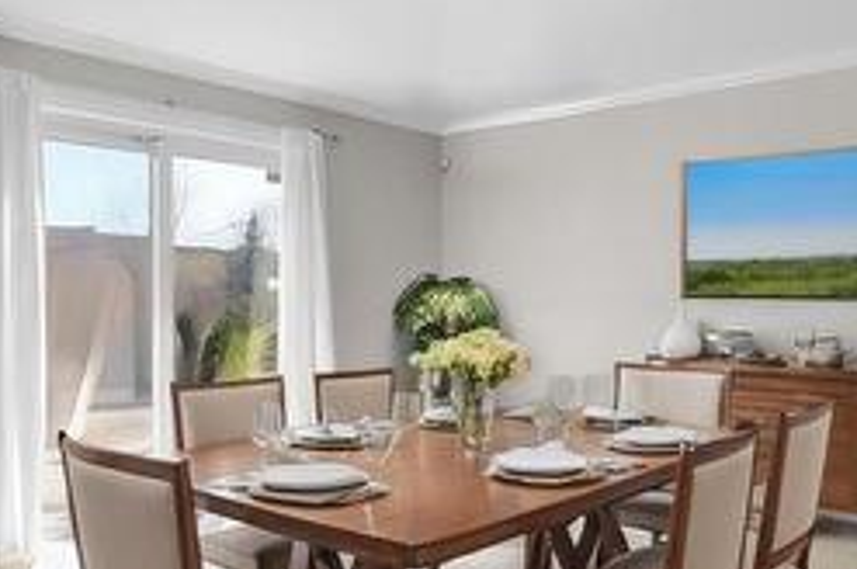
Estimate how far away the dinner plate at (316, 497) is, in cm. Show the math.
Edge pixels: (250, 496), (387, 491)
Actual size ≈ 33.8 cm
Size in the image = sqrt((387 - 250)^2 + (496 - 491)^2) = 137 px
Focal length ≈ 810 px
Distance from the camera = focal length * actual size / size in the image = 810 * 33.8 / 137 = 199.8 cm
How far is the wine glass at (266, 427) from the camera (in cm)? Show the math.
Edge pixels: (266, 401), (269, 460)
Actual size ≈ 18.1 cm
Size in the image = sqrt((269 - 266)^2 + (460 - 401)^2) = 59 px
Distance from the camera = focal length * actual size / size in the image = 810 * 18.1 / 59 = 248.5 cm
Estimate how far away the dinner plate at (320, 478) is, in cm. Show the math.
Edge pixels: (257, 479), (370, 479)
Actual size ≈ 28.6 cm
Size in the image = 370 - 257 = 113 px
Distance from the camera = focal length * actual size / size in the image = 810 * 28.6 / 113 = 205.0 cm
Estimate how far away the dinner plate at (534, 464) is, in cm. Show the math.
Edge pixels: (491, 463), (589, 461)
Actual size ≈ 26.6 cm
Size in the image = sqrt((589 - 491)^2 + (463 - 461)^2) = 98 px
Distance from the camera = focal length * actual size / size in the image = 810 * 26.6 / 98 = 219.9 cm
